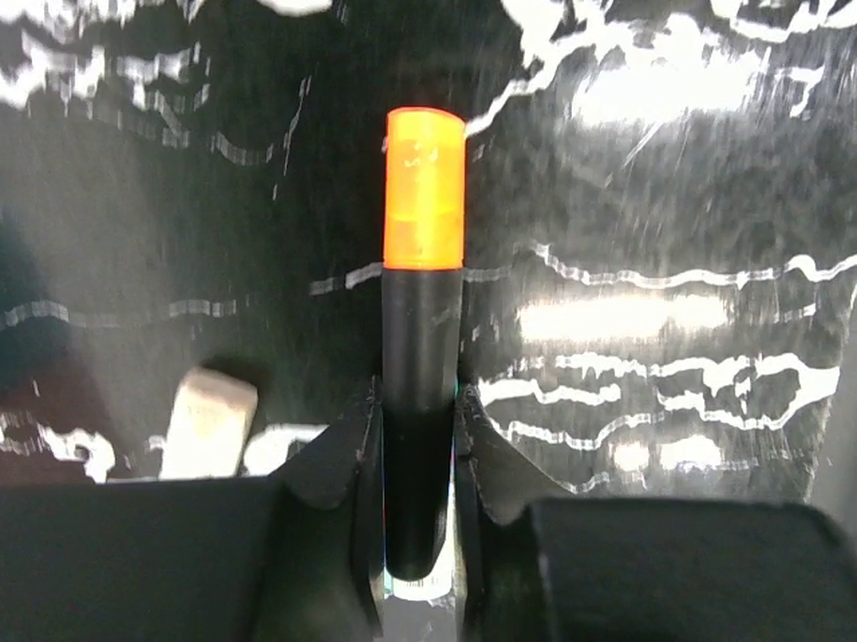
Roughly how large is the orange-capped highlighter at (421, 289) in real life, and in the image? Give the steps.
Real span: about 11.2 cm
Edge pixels: (411, 580), (428, 109)
Apparent span = sqrt((428 - 411)^2 + (580 - 109)^2) = 471 px
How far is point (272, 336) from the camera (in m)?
0.150
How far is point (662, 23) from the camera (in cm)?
11.7
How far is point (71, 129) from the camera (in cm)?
12.9
